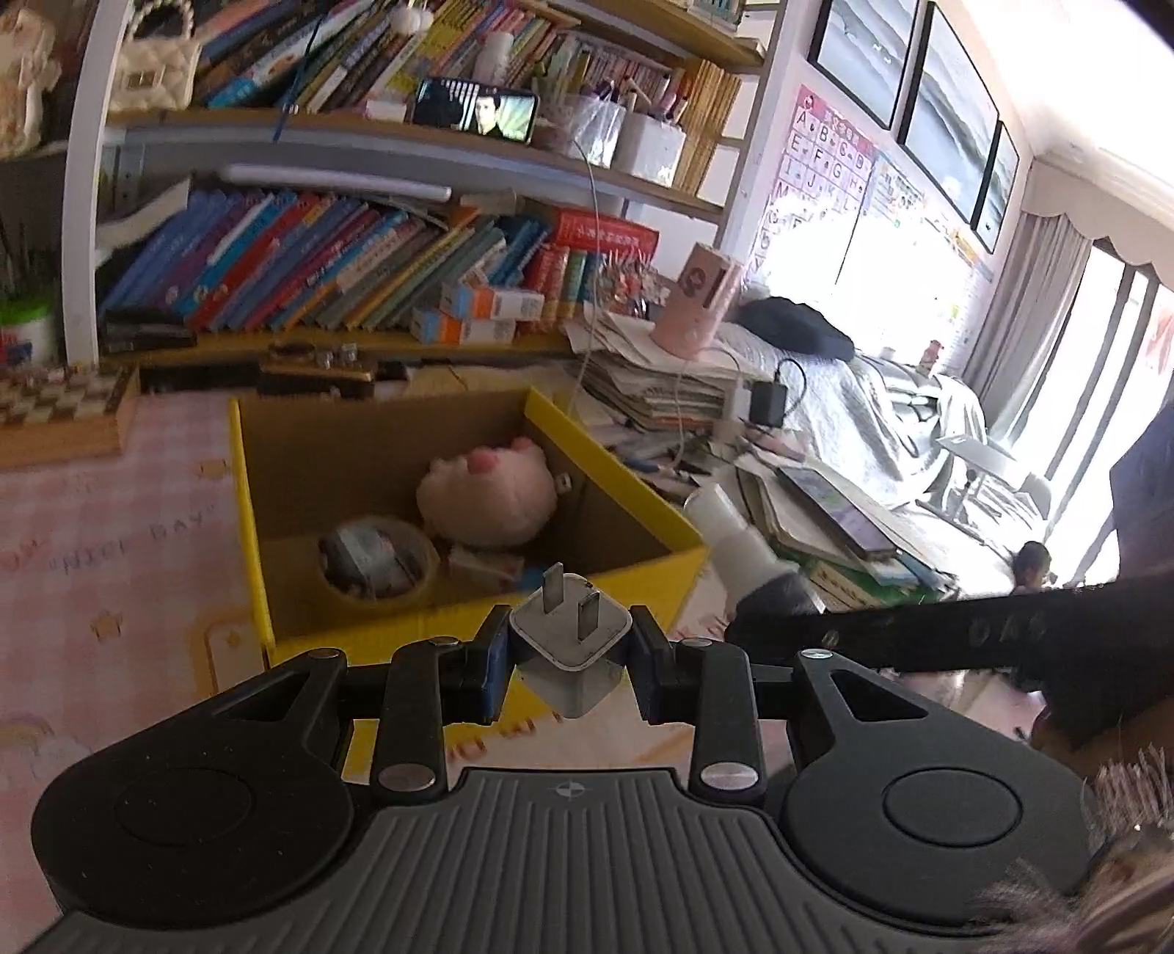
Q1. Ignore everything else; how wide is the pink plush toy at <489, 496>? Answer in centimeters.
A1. 10.4 centimeters.

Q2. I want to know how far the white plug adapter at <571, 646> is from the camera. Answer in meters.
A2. 0.123 meters.

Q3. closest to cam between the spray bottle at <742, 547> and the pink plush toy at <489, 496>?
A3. The spray bottle.

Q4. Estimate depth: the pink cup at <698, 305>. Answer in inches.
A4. 28.5 inches.

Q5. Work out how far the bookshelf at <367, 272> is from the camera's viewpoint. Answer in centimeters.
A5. 66.6 centimeters.

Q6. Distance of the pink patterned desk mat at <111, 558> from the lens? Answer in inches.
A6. 11.9 inches.

